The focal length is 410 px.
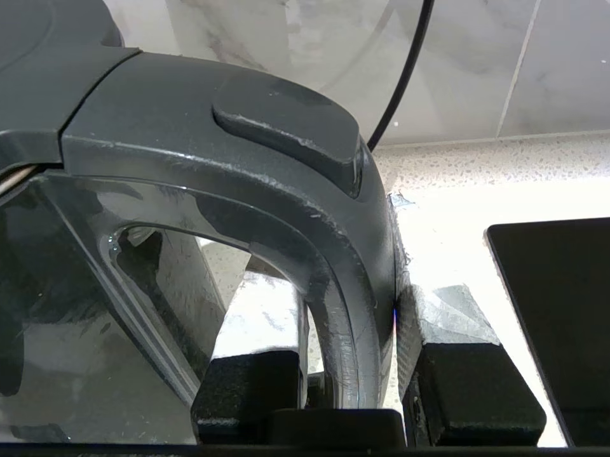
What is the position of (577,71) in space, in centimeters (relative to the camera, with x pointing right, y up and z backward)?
(20.0, 11.5, -30.0)

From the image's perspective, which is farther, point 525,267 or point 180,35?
point 525,267

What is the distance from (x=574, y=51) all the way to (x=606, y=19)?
0.079ft

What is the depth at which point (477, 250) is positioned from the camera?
336 millimetres

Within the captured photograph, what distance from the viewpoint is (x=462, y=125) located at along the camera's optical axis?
0.331 meters

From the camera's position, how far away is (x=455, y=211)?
0.366 metres

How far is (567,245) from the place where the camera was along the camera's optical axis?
33.0cm

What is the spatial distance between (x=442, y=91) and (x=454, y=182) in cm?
8.8

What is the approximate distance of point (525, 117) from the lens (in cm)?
32.8

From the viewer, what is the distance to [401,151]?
13.65 inches

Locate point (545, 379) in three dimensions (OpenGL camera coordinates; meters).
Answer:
(0.156, -0.098, -0.263)

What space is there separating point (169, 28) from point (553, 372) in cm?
33.4

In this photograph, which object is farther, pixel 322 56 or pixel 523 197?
pixel 523 197

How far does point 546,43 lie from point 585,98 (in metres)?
0.066

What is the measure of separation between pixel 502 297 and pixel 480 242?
0.173 feet

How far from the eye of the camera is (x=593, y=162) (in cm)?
35.5

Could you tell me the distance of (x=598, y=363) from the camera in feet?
0.875

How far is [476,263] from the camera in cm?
32.8

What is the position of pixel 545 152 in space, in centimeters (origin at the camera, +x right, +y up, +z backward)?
(20.6, 6.5, -35.1)

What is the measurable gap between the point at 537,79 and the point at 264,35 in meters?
0.202
